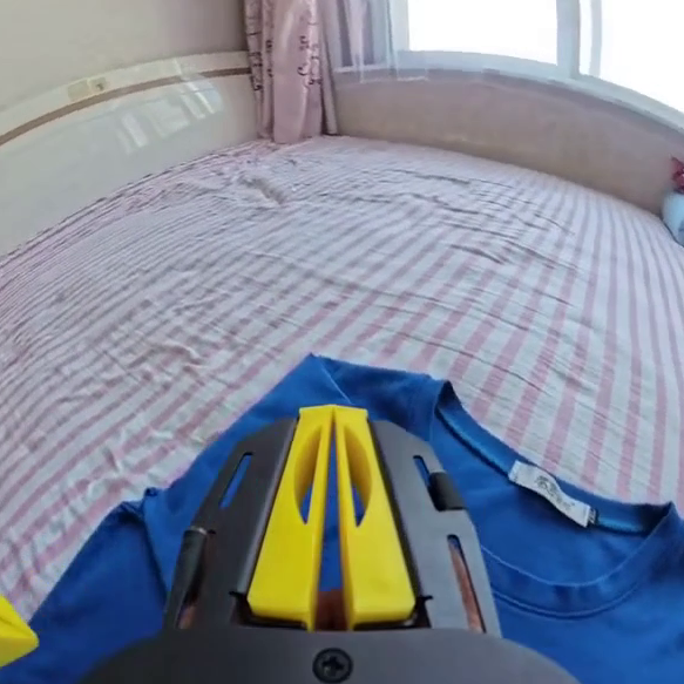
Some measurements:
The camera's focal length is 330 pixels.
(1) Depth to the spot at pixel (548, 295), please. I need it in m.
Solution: Close to 0.523 m.
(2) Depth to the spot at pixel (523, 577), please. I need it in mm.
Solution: Its depth is about 199 mm.
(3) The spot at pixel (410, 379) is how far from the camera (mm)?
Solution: About 356 mm.
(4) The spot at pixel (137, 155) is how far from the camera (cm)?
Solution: About 150.1 cm from the camera.
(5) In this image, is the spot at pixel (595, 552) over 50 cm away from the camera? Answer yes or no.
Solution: No.
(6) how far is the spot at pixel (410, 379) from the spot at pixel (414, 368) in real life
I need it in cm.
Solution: Estimated: 5.3 cm.
